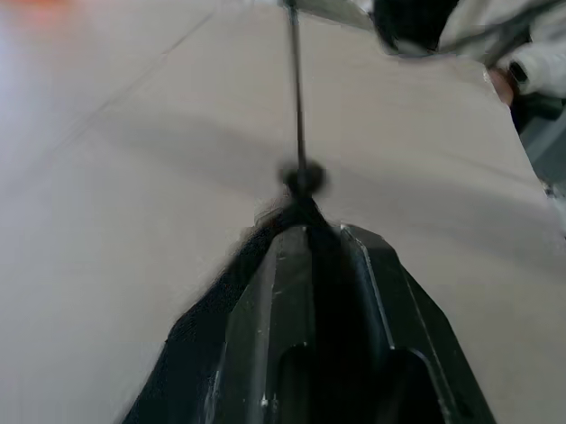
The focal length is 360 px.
Point (189,191) closer than point (241,138)? Format: JSON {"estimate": true}
Point (18,200) closer than point (203,149)? Format: JSON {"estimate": true}
Point (214,180) closer than point (534,189)? Format: JSON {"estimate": true}
